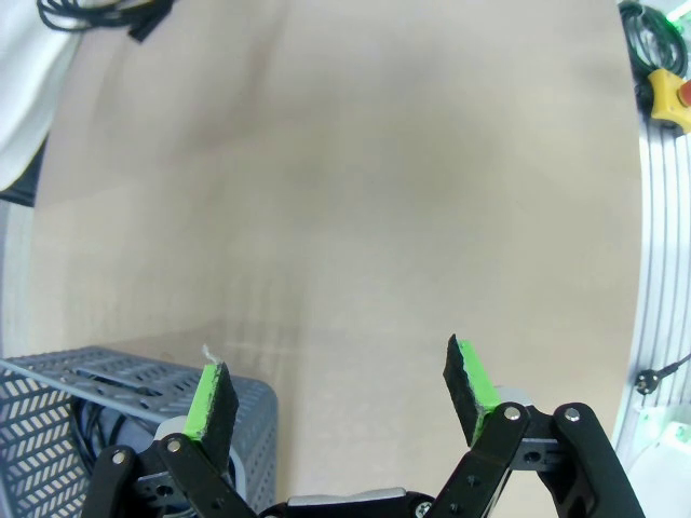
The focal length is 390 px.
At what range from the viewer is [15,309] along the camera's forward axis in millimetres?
1273

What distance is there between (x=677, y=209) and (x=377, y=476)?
1.769ft

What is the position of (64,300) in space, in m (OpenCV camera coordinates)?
(-0.275, 0.035, 0.313)

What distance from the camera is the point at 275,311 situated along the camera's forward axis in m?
0.30

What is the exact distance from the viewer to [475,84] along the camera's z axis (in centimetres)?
29.7

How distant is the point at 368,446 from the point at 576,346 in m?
0.19

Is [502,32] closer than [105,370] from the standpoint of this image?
No

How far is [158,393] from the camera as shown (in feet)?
0.73

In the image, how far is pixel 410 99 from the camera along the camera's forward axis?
0.30m

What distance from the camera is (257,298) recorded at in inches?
11.95

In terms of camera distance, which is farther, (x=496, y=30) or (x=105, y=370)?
(x=496, y=30)

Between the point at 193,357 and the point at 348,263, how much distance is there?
151 millimetres

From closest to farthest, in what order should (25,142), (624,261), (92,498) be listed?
(92,498), (624,261), (25,142)

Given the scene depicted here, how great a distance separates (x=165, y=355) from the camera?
306 mm

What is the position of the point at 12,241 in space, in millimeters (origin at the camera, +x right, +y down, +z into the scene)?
(-1473, -104, 1276)

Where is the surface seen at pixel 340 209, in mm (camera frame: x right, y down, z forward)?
(-4, -42, 301)

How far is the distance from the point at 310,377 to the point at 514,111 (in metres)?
0.28

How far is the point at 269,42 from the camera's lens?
0.31 meters

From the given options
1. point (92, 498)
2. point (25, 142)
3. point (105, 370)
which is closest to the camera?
point (92, 498)

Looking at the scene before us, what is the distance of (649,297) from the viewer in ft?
1.38

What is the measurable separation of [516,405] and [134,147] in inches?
13.94

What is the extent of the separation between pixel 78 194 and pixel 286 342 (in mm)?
249

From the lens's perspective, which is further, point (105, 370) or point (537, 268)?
point (537, 268)
